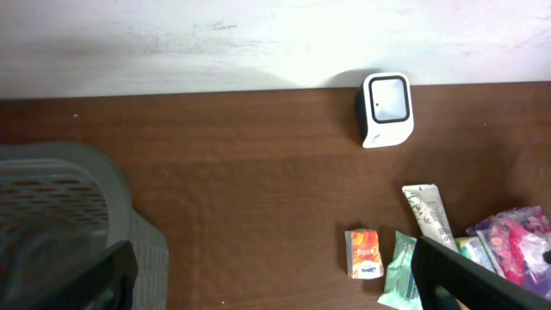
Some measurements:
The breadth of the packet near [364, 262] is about 0.054 metres.
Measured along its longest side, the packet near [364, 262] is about 0.078 metres.
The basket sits 0.383 metres from the camera.
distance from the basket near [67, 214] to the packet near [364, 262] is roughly 0.452 metres
